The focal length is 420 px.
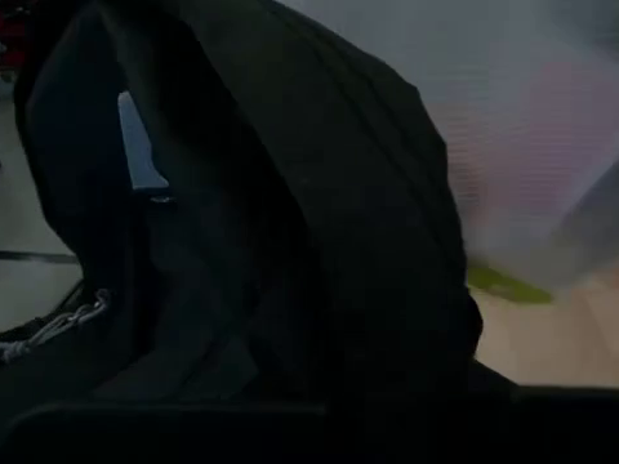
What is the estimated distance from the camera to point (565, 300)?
485 millimetres

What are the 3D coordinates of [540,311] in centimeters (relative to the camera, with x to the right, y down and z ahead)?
(26.4, 9.1, 47.4)

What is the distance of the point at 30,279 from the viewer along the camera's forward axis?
6.544ft

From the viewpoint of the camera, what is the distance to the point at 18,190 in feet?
9.035

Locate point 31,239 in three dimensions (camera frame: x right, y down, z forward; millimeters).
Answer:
(-1536, 40, 2274)

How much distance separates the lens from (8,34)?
12.054 ft

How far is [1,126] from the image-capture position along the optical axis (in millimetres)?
3690

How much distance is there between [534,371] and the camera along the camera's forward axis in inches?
16.24

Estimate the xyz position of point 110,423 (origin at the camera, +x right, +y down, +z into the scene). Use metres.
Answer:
(-0.017, 0.016, 0.035)

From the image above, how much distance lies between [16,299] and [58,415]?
7.538 ft

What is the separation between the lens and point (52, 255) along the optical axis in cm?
213.5

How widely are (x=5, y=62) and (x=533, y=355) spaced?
479.5 centimetres

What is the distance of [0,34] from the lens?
3.675 m

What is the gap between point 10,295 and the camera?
190.7 cm
